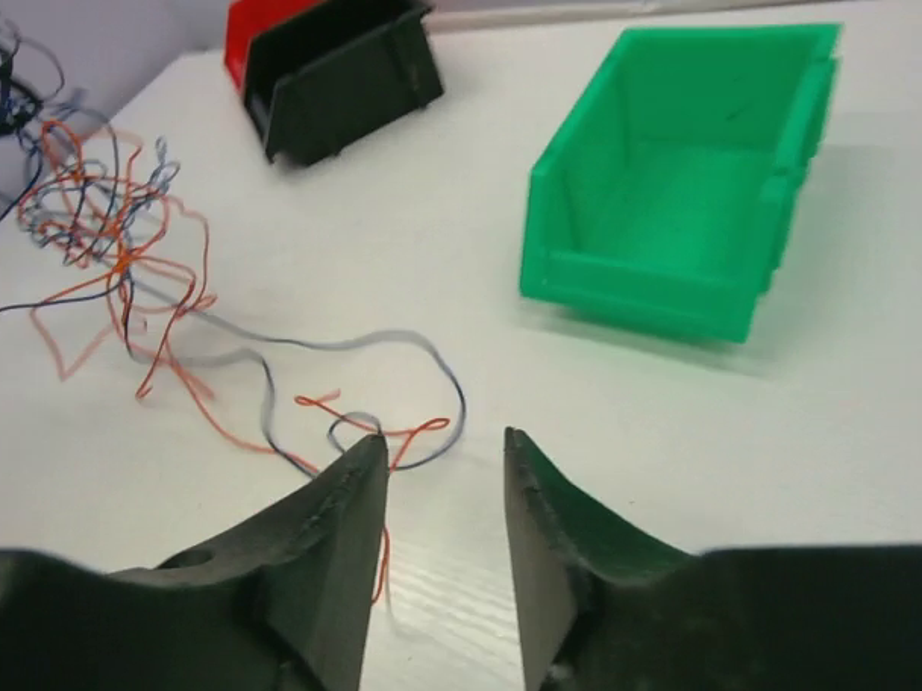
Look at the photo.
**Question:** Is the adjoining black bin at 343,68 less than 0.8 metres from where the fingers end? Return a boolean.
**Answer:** true

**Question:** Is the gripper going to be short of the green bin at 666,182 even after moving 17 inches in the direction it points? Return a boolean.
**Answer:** false

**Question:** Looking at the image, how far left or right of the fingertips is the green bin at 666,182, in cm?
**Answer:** Just about 13.6 centimetres to the right.

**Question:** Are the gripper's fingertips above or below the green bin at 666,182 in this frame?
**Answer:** In the frame, the gripper's fingertips are below the green bin at 666,182.

